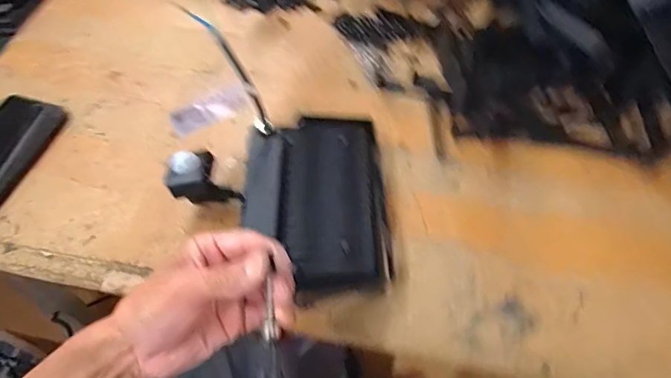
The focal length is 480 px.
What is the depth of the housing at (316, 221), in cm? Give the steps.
Opposite edges: (306, 116), (306, 304)
Real size ≈ 17.3 cm
Apparent size = 304 − 116 = 188 px
Depth = focal length × real size / apparent size = 480 × 17.3 / 188 = 44.2 cm
